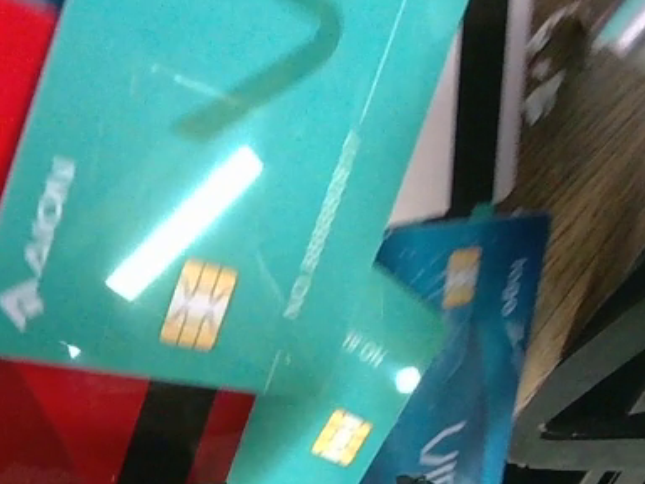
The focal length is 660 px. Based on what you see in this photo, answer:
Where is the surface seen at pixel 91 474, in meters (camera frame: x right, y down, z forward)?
(-0.031, 0.031, 0.085)

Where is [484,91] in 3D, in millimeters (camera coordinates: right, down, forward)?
(28, -26, 115)

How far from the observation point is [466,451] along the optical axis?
0.464 ft

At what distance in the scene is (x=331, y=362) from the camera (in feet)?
0.344

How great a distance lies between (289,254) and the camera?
0.307 feet

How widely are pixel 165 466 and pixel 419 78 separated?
2.67 inches

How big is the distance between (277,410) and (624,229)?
106 mm

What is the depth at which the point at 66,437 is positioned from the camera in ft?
0.266

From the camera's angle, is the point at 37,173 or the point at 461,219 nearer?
the point at 37,173

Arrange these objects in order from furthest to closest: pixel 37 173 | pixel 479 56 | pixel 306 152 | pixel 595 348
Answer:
pixel 595 348 > pixel 479 56 > pixel 306 152 > pixel 37 173

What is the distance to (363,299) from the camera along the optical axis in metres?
0.107

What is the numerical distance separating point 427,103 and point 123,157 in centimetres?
4.8

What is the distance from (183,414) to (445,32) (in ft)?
0.223

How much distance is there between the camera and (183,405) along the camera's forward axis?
0.296ft

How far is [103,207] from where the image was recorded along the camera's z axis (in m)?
0.076

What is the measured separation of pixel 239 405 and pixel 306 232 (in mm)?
28

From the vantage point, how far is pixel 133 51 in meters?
0.074

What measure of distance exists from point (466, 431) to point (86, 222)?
0.096m

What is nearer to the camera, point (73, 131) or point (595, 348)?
point (73, 131)

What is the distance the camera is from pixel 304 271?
0.314 feet

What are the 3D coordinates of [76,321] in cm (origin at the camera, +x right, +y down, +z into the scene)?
(-2.9, 0.9, 7.7)

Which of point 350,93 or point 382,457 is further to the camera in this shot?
point 382,457

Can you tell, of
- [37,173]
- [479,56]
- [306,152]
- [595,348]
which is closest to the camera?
[37,173]
